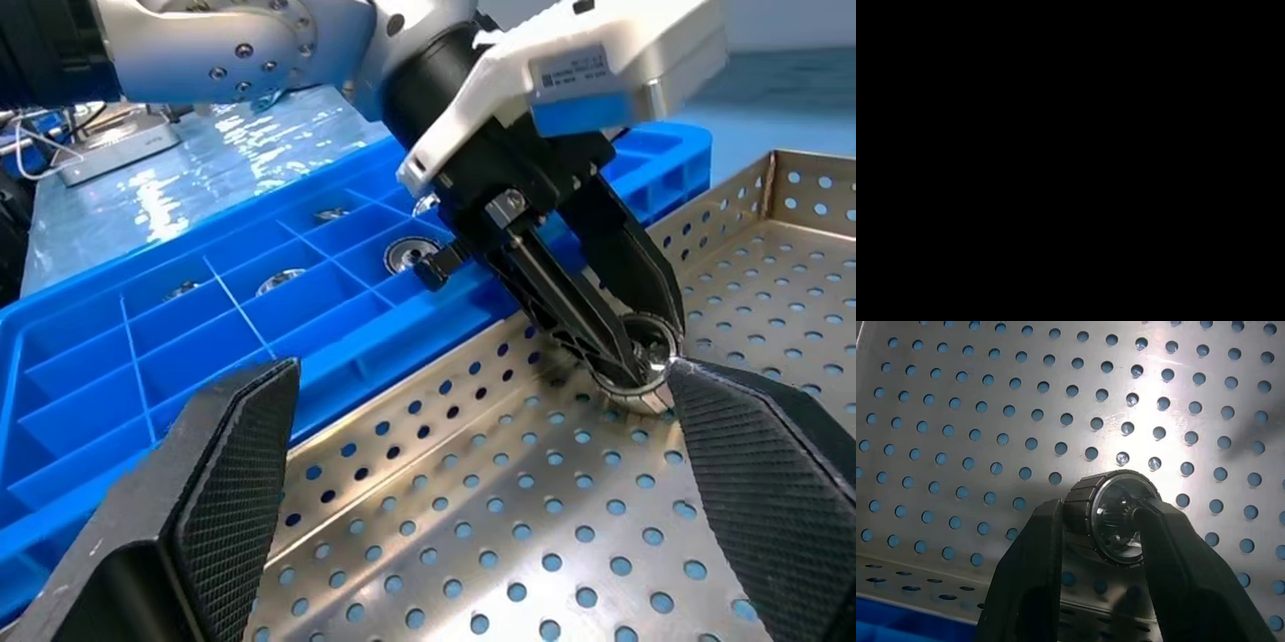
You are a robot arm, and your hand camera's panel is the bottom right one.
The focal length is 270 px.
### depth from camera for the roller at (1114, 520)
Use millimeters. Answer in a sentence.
The z-distance from the camera to the roller at (1114, 520) is 110 mm.

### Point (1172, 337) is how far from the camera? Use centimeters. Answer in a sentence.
From where the picture was taken, point (1172, 337) is about 13.3 cm away.

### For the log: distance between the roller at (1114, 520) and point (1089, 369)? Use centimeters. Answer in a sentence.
The segment joining the roller at (1114, 520) and point (1089, 369) has a length of 7.9 cm.

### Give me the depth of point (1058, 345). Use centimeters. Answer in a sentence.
Relative to the camera, point (1058, 345) sits at a depth of 13.7 cm.

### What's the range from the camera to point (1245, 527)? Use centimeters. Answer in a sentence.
Along the camera's viewing axis, point (1245, 527) is 12.1 cm out.

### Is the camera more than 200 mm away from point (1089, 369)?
no

